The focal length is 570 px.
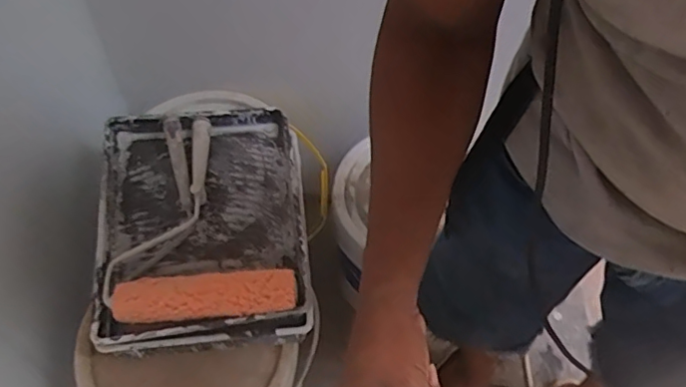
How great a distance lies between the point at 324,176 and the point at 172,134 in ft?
0.909

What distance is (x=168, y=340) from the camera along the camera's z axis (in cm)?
70.7

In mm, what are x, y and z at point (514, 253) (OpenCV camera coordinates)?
(184, 65, 612)

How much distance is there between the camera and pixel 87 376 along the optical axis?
2.434ft

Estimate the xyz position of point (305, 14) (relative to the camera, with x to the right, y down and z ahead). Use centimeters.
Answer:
(-5.5, -26.1, 82.8)

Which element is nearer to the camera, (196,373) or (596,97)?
(596,97)

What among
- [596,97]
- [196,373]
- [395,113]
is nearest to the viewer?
[596,97]

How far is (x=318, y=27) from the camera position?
863mm

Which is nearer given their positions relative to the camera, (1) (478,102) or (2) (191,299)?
(1) (478,102)

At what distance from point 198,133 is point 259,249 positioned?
21.2 cm

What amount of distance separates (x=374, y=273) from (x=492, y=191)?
0.188 metres

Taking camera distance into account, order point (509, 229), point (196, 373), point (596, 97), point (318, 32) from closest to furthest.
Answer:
point (596, 97) → point (509, 229) → point (196, 373) → point (318, 32)

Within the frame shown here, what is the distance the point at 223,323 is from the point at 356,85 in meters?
0.471

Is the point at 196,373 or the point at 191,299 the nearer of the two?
the point at 191,299

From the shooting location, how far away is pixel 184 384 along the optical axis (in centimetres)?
76.8

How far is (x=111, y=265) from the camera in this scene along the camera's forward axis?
746 millimetres

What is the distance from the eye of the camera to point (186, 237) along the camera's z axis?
0.807m

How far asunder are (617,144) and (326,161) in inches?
25.98

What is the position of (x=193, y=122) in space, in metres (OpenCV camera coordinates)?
(-0.230, -0.110, 0.874)

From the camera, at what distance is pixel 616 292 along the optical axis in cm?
68.2

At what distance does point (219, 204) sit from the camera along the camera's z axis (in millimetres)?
838

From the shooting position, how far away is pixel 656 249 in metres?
0.455

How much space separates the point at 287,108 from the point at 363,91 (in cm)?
15.9
